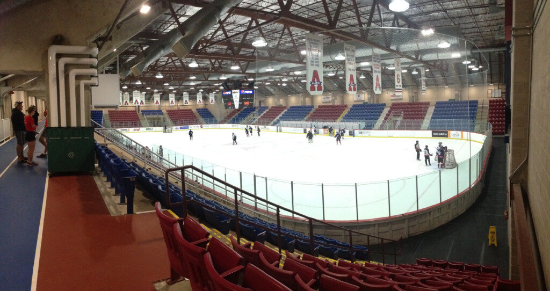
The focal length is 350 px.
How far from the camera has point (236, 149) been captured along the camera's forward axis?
87.1 feet

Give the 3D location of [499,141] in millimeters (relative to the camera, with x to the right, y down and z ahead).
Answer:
(20255, -364, 31641)

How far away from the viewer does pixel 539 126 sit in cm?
468

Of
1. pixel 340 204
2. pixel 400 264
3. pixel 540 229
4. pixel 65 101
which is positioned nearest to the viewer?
pixel 540 229

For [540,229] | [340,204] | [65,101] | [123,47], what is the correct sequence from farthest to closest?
[123,47] → [340,204] → [65,101] → [540,229]

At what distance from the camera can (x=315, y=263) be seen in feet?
12.0

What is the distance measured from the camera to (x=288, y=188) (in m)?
11.3

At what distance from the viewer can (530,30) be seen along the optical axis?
22.7 ft

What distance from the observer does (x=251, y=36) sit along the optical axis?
26.1m

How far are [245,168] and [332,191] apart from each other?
27.1 feet

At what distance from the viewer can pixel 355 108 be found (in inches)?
1228

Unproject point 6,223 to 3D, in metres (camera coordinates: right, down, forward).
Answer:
(-3.98, 1.15, 5.19)

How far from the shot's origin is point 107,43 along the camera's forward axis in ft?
41.8

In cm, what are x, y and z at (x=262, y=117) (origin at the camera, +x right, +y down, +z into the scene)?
(-114, -260, 3294)

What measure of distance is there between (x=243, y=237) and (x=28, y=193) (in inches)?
172

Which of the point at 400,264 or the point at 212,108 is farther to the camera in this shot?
the point at 212,108

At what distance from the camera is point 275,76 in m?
14.7

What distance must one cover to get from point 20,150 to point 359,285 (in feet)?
34.8

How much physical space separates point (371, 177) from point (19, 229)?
44.1 feet

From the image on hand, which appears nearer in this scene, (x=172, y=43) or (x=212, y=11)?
(x=212, y=11)

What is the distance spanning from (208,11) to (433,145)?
1414 centimetres

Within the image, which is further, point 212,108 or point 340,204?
point 212,108

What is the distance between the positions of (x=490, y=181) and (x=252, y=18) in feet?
45.1
